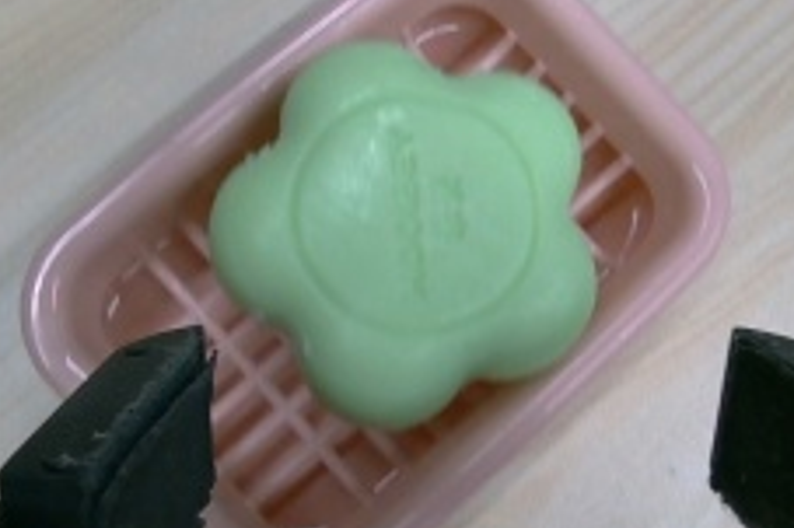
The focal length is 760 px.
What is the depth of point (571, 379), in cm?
13.9
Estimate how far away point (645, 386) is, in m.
0.173
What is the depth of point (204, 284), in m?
0.154
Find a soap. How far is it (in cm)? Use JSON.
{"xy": [407, 232], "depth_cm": 11.9}
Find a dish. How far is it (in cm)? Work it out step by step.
Pixel: (99, 270)
Edge pixels: (214, 86), (537, 431)
Span in pixels = sqrt((537 - 214)^2 + (431 - 86)^2) = 473 px
Actual span: about 8.8 cm
Distance = focal length * actual span / span in pixels = 760 * 8.8 / 473 = 14.1 cm
